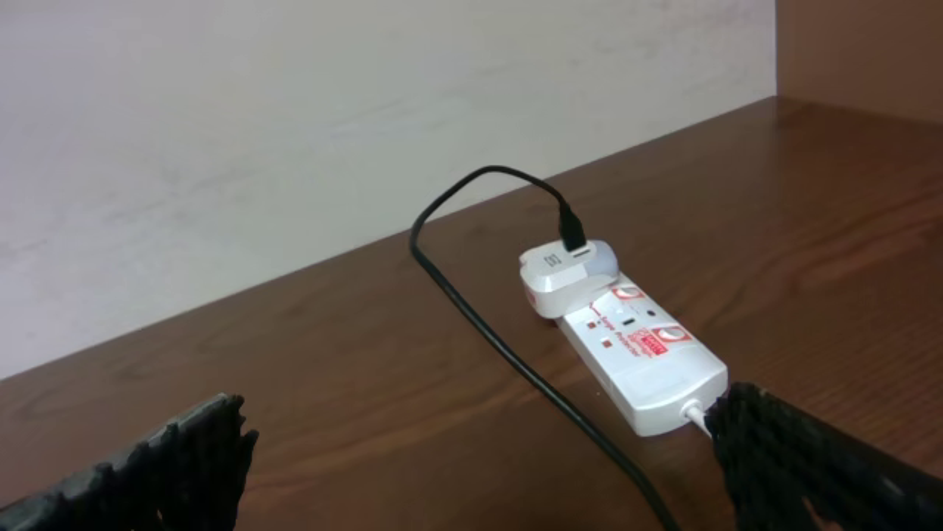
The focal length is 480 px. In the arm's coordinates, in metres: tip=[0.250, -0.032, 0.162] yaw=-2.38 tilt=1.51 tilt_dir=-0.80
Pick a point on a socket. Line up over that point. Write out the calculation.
Socket: at (640, 347)
Going straight down, the gripper lands: below the picture
Offset right in the picture ≈ 0.071 m
Offset up in the picture ≈ 0.173 m
Picture right, in the arm's axes = (cos(yaw), sin(yaw)) = (cos(-2.38), sin(-2.38)) = (-0.724, -0.690)
Picture up, in the arm's axes = (-sin(yaw), cos(yaw)) = (0.690, -0.724)
Move = offset right * picture right + offset up * picture up = 0.071 * (-0.724, -0.690) + 0.173 * (0.690, -0.724) = (0.068, -0.174) m
Goal = tip + move = (0.250, -0.032) + (0.068, -0.174) = (0.318, -0.206) m
Distance to move = sqrt(0.068^2 + (-0.174)^2) = 0.187 m
Lined up before the move (within 0.02 m)? 0.187 >= 0.02, so no
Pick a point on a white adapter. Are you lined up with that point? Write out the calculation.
White adapter: at (557, 273)
Going straight down, the gripper lands: below the picture
Offset right in the picture ≈ 0.035 m
Offset up in the picture ≈ 0.234 m
Picture right, in the arm's axes = (cos(yaw), sin(yaw)) = (cos(-2.38), sin(-2.38)) = (-0.724, -0.690)
Picture up, in the arm's axes = (-sin(yaw), cos(yaw)) = (0.690, -0.724)
Move = offset right * picture right + offset up * picture up = 0.035 * (-0.724, -0.690) + 0.234 * (0.690, -0.724) = (0.136, -0.194) m
Goal = tip + move = (0.250, -0.032) + (0.136, -0.194) = (0.386, -0.226) m
Distance to move = sqrt(0.136^2 + (-0.194)^2) = 0.237 m
Lined up (within 0.02 m)? 0.237 >= 0.02, so no
